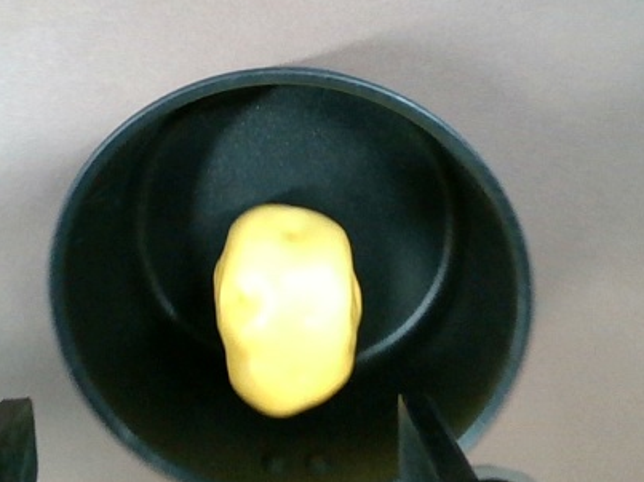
In which direction and by how much should the end effector translate sideways to align with the pot at pixel (390,219)? [cm] Reply in plain English.
Relative to the jaws, the side-to-side position of the pot at pixel (390,219) is 7.4 cm right.

I'm the arm. In my wrist camera, how far is the pot at pixel (390,219) above or below where I'm pointing? [cm] Reply in plain English.
In the tool frame, the up-or-down offset from the tool line to the pot at pixel (390,219) is 2.7 cm up.

How far forward is the pot at pixel (390,219), measured from the fingertips along where the gripper points? [cm] Reply in plain English.
Measured along the approach axis, the fingertips are short of the pot at pixel (390,219) by 12.8 cm.

